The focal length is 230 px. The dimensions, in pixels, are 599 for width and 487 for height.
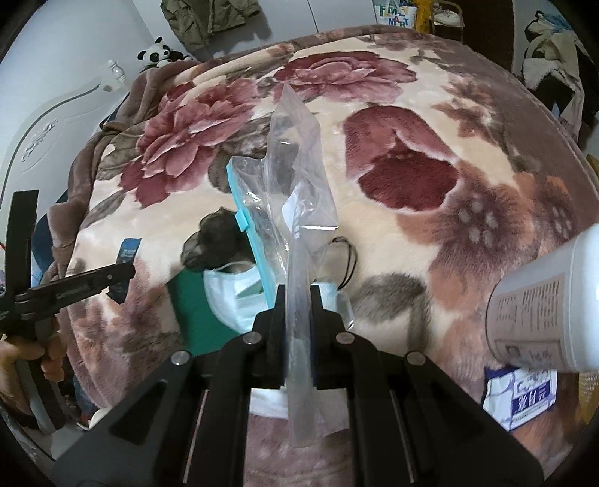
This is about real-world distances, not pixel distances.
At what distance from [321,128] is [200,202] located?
0.25 metres

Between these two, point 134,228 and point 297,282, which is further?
point 134,228

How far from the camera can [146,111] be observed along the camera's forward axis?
69.6 centimetres

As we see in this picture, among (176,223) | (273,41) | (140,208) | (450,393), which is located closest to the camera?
(450,393)

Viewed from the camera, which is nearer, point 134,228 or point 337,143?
point 337,143

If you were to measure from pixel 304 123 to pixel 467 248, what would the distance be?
0.648ft

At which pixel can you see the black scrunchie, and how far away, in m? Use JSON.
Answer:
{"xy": [213, 244], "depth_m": 0.231}

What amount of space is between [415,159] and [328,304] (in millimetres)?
232

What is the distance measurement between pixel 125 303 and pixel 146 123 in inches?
26.95

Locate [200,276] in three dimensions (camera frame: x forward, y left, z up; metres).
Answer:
(0.277, 0.122, -0.048)

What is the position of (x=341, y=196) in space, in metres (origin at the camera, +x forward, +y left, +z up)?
(0.283, -0.057, 0.053)

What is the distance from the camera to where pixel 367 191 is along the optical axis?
27.5cm

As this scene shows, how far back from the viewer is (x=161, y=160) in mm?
562

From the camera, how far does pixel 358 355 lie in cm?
6.8

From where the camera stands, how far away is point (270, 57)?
659mm

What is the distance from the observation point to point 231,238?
23.2 centimetres

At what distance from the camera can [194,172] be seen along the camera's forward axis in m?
0.46

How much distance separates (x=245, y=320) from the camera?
200 millimetres
